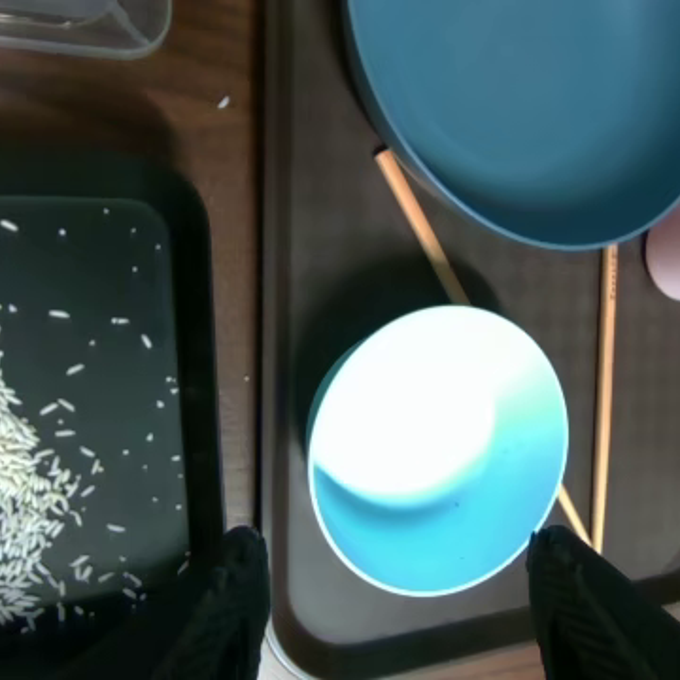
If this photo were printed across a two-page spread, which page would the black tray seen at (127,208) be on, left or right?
left
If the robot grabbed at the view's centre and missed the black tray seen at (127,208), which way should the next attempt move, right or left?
left
